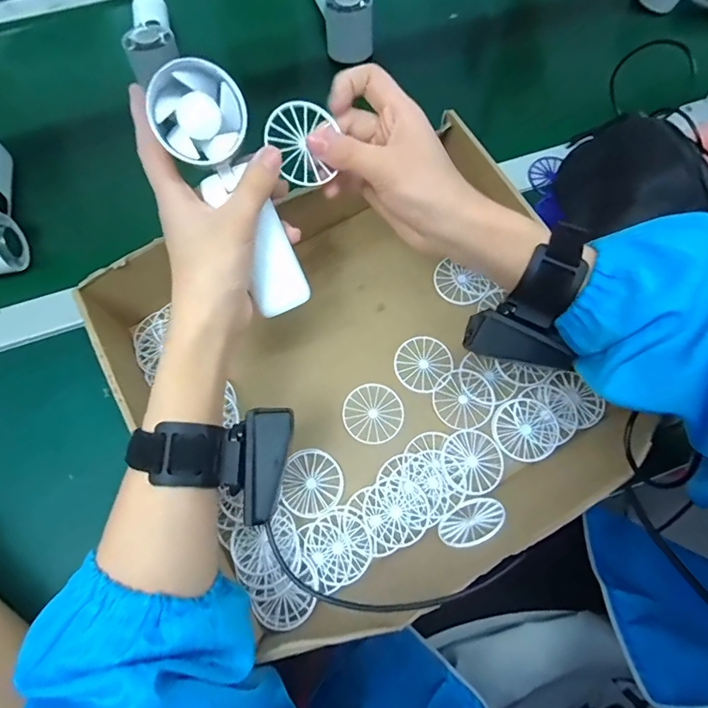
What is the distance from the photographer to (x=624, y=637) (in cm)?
32.9

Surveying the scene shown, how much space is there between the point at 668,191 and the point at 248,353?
1.307 feet

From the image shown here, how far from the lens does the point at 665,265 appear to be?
0.263 metres

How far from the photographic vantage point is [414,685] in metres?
0.360

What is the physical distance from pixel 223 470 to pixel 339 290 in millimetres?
213

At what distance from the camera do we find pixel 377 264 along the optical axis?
431 mm

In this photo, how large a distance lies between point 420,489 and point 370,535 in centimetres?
5.2

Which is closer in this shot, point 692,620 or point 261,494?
point 261,494

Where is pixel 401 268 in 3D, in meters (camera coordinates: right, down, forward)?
(0.044, -0.081, 0.429)

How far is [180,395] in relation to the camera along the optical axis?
0.269 metres

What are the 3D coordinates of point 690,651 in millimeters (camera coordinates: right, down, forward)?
(217, 192, 294)

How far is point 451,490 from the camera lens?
14.19 inches

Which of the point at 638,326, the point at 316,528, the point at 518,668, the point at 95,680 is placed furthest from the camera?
the point at 518,668

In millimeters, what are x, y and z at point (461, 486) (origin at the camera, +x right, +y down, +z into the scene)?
(85, 105, 360)

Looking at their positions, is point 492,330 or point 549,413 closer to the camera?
point 492,330

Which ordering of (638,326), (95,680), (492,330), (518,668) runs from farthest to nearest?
(518,668), (492,330), (638,326), (95,680)

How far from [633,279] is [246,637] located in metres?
0.300

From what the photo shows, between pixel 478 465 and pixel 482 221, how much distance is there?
0.191 m

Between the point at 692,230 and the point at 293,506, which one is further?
the point at 293,506

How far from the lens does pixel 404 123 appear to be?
11.27 inches

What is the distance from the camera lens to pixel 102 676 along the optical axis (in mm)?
209

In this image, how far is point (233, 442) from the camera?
11.10 inches

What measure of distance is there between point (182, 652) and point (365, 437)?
7.85 inches
